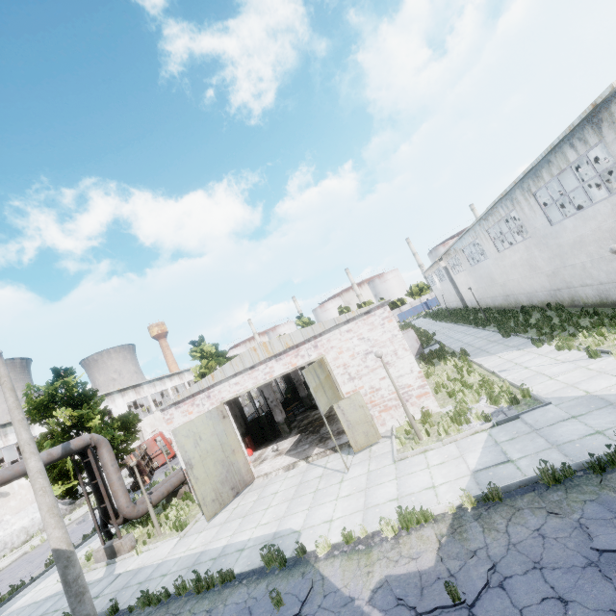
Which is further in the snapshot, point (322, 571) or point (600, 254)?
point (600, 254)

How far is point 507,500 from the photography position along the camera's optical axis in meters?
6.44

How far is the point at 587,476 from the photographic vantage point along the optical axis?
6.02 metres

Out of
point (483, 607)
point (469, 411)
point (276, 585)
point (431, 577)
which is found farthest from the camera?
point (469, 411)

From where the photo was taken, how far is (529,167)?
15492 millimetres

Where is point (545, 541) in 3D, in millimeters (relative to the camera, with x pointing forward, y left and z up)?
(5219, -4020, -3955)

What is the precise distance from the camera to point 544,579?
4.64 meters

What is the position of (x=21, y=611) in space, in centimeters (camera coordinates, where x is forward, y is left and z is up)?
(1235, 1148, -1218)

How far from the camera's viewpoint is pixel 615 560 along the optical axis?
446 cm

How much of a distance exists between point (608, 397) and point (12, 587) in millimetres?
25286

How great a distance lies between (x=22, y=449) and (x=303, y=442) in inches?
459

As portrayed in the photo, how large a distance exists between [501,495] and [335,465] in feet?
21.9

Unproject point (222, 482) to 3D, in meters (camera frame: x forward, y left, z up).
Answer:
(13.34, 3.69, -7.56)

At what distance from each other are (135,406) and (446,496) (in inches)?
2503

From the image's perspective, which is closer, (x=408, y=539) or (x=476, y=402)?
(x=408, y=539)

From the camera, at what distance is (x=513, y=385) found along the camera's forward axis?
11.8 m

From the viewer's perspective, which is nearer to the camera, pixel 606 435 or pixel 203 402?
pixel 606 435

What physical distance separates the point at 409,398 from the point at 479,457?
4682 millimetres

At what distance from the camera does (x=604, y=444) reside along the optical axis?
673 centimetres

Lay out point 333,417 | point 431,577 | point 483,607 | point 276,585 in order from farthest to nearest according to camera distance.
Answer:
point 333,417
point 276,585
point 431,577
point 483,607

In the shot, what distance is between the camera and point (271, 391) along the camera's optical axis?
2030 centimetres

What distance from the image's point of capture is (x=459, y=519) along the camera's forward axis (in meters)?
6.56

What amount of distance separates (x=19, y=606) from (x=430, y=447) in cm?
1821
